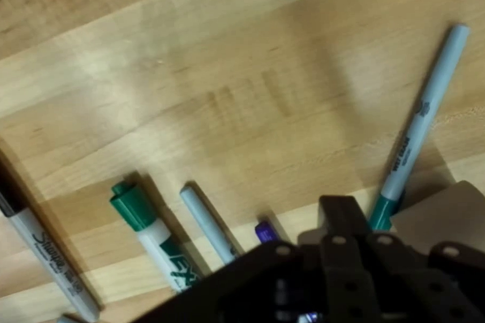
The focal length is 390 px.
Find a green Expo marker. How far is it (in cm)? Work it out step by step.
Pixel: (130, 201)
Edges: (142, 243), (166, 226)
Apparent size = √((166 − 142)² + (243 − 226)²) = 29 px
Physical size ≈ 1.6 cm
Depth = focal length × physical size ÷ apparent size = 390 × 1.6 ÷ 29 = 21.5 cm
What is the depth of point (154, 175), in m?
0.23
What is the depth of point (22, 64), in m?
0.21
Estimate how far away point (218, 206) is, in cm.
23.4
